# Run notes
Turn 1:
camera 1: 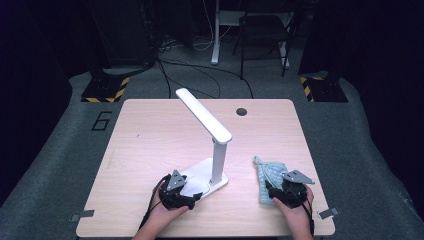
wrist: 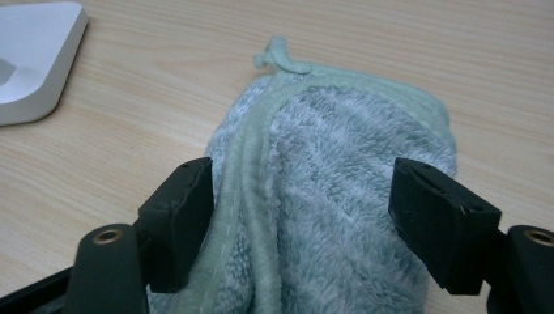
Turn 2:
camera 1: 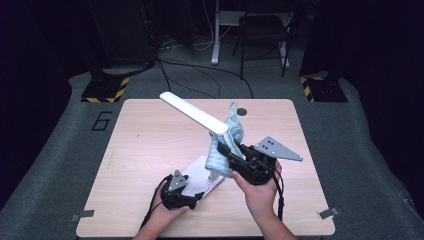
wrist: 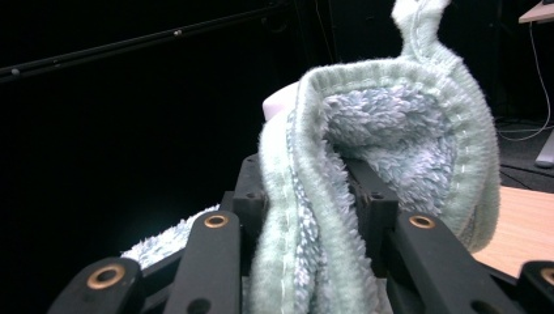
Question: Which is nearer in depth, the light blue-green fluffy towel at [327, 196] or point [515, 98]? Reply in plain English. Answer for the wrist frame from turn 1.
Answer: The light blue-green fluffy towel at [327, 196] is in front.

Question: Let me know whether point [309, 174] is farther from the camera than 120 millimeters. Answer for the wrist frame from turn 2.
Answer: no

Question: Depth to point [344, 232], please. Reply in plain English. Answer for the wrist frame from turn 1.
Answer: 102 millimeters, roughly.

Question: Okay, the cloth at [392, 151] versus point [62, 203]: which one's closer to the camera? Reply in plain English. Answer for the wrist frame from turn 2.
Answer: Going with the cloth at [392, 151].

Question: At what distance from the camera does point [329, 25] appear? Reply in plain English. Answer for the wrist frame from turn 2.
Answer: Roughly 1598 millimeters from the viewpoint.

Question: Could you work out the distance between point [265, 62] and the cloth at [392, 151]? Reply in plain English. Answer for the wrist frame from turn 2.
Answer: The distance is about 1583 millimeters.

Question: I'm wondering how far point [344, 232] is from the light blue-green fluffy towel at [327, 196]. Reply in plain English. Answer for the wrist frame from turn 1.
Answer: 15 millimeters

